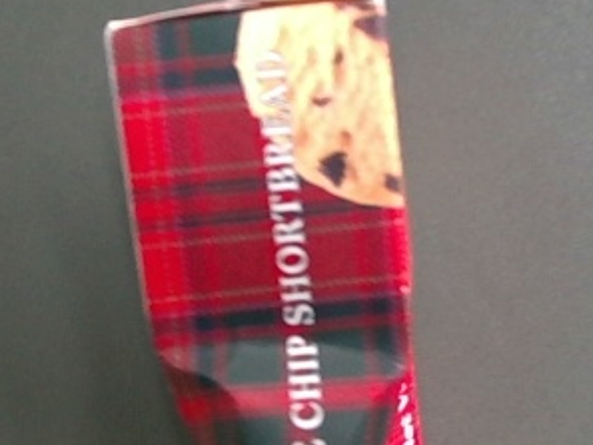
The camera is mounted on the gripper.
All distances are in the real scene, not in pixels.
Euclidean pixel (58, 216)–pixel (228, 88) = 0.120 metres
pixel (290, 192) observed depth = 0.107 metres
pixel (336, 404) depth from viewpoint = 0.108 metres
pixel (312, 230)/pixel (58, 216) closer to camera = Pixel (312, 230)
